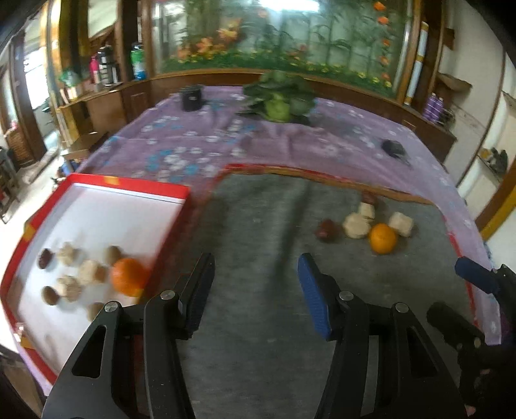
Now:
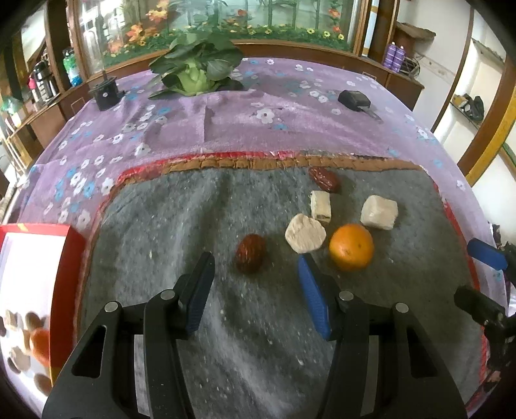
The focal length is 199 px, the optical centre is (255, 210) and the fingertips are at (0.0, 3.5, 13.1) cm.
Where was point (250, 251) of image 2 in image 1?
[326, 228]
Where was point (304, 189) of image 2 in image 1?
[356, 202]
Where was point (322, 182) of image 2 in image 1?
[367, 200]
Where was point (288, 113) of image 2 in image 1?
[347, 152]
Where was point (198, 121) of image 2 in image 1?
[281, 143]
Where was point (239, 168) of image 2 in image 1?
[317, 182]
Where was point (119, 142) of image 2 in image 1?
[214, 142]
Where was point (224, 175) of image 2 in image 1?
[308, 183]
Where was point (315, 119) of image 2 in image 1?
[364, 159]
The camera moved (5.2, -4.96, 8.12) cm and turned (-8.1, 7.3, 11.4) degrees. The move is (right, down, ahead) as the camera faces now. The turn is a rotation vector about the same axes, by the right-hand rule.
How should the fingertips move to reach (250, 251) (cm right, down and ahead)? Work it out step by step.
In image 1: (326, 228)
Lens distortion: small
With the camera's turn undone = (326, 228) rotated by (8.1, -7.3, -11.4) degrees = (298, 188)
Shift in y = 188 - 251 = -63 px
Pixels from centre = 188 - 210 = -22 px
Depth = (focal length * move down - pixels from centre * move ahead) / shift = (199 * (-4.96) - (-22) * 8.12) / (-63) = (-987.04 - (-178.64)) / (-63) = -808.4 / (-63) = 12.8 cm
Right of the camera = (x - centre x) * depth / focal length = (250 - 255) * 12.8 / 199 = -0.3 cm
Down from the camera = (y - centre y) * depth / focal length = (251 - 210) * 12.8 / 199 = 2.6 cm
Offset = (right, down, depth) - fingertips = (-0.3, 2.6, 12.8) - (0.0, 3.5, 13.1) = (-0.3, -0.9, -0.3) cm
If I closed now, would that point be between the fingertips? yes
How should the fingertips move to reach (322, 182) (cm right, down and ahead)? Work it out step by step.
In image 1: (367, 200)
Lens distortion: too large to triangulate
Depth ≈ 16.5 cm
Right of the camera ≈ 5.8 cm
Down from the camera ≈ -2.4 cm
Offset = (right, down, depth) - fingertips = (5.8, -2.4, 16.5) - (0.0, 3.5, 13.1) = (5.8, -5.9, 3.4) cm
If I closed now, would that point be between the fingertips? no
